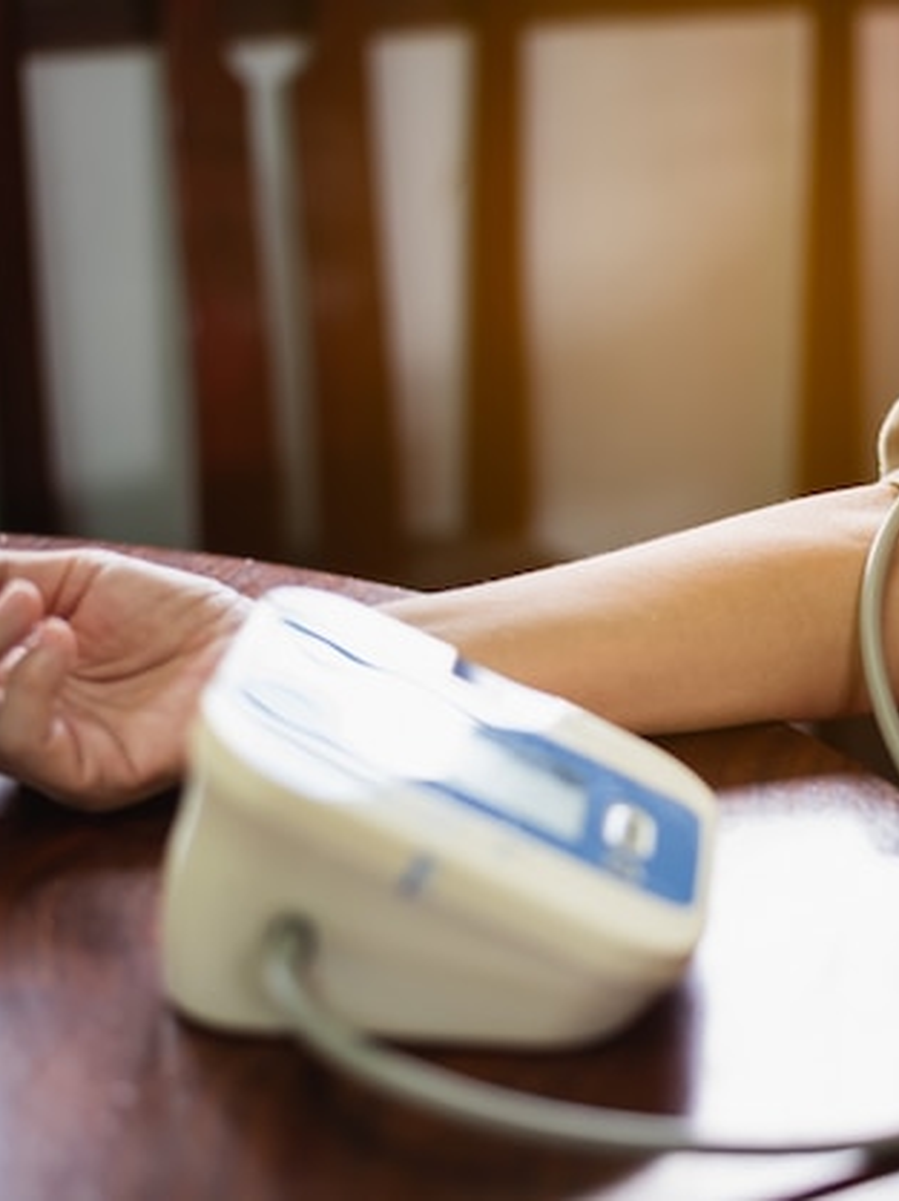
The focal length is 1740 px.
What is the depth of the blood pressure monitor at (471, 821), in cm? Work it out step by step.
Endpoints: (170, 834), (714, 831)
Physical size ≈ 14.2 cm
Apparent size = √((714 - 170)² + (834 - 831)²) = 544 px
Depth = focal length · physical size / apparent size = 1740 · 14.2 / 544 = 45.4 cm
